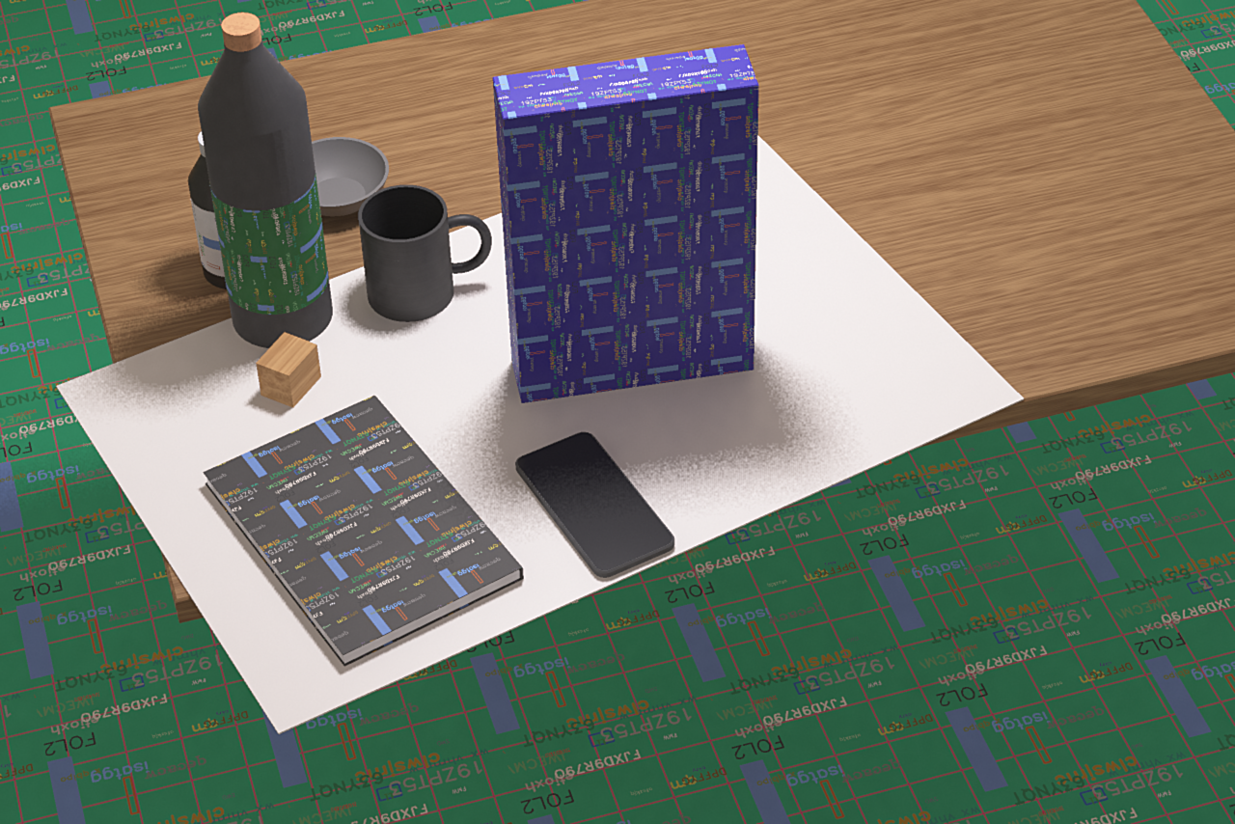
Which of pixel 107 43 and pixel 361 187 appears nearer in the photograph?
pixel 361 187

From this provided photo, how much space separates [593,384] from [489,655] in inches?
30.87

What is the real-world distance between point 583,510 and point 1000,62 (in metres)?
0.714

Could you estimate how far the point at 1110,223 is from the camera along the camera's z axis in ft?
8.056

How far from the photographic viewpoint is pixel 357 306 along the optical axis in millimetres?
2396

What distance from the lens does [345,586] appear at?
84.28 inches

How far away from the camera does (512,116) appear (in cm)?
209.3

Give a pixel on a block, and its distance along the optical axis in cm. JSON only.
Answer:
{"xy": [288, 370], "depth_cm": 228.4}

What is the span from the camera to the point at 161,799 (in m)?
2.888

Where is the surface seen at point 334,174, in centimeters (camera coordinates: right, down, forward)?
(-26.0, -21.9, 252.0)

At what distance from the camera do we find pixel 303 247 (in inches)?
90.37

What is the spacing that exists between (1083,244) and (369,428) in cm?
66.2

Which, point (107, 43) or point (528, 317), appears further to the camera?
point (107, 43)

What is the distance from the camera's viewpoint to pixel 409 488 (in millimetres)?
2215

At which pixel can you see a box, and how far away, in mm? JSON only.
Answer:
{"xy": [629, 220], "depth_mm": 2185}

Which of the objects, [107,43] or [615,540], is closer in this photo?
[615,540]

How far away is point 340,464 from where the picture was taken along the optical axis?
2.237 m

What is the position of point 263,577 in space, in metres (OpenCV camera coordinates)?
(-0.280, 0.131, 2.168)

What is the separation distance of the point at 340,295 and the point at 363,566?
0.339 m
